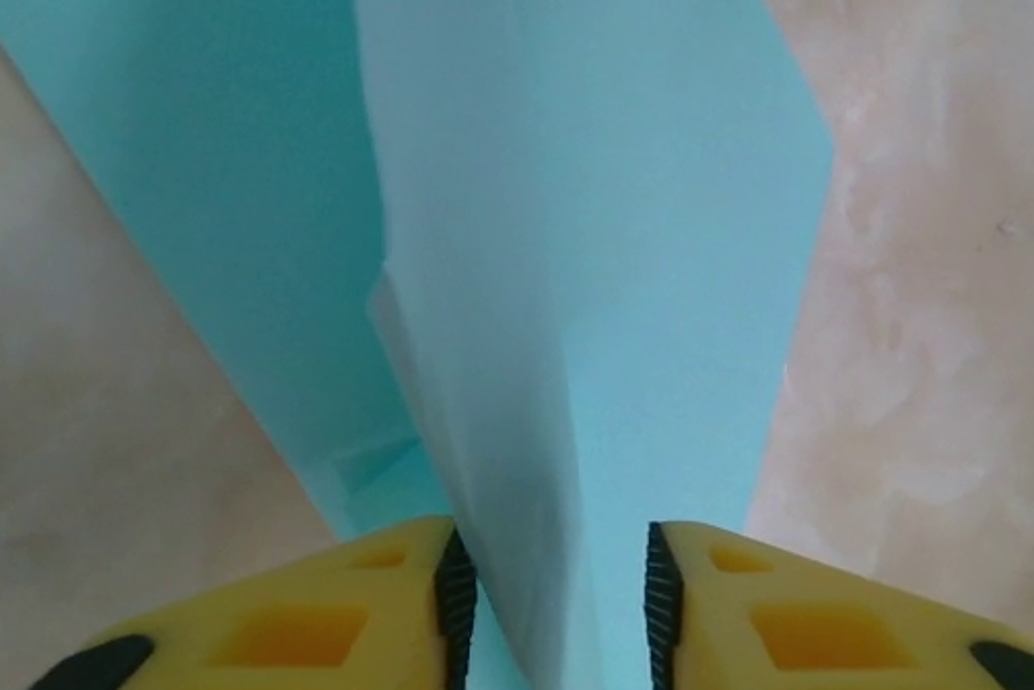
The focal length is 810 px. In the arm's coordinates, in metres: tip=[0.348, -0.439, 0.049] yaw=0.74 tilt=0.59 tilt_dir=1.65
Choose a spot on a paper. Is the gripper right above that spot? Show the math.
Paper: pixel (602, 147)
Going straight down, the gripper lands at: (534, 533)
Offset right in the image: about 0.017 m
Offset up in the image: about 0.052 m
Image right, in the arm's axes = (cos(yaw), sin(yaw)) = (cos(0.74), sin(0.74)) = (0.738, 0.674)
Image up, in the arm's axes = (-sin(yaw), cos(yaw)) = (-0.674, 0.738)
Move = offset right * image right + offset up * image up = 0.017 * (0.738, 0.674) + 0.052 * (-0.674, 0.738) = (-0.023, 0.050) m
Target = tip + move = (0.348, -0.439) + (-0.023, 0.050) = (0.325, -0.389) m
Length of the move = sqrt((-0.023)^2 + 0.050^2) = 0.055 m
Lined up (within 0.02 m)? 0.055 >= 0.02, so no
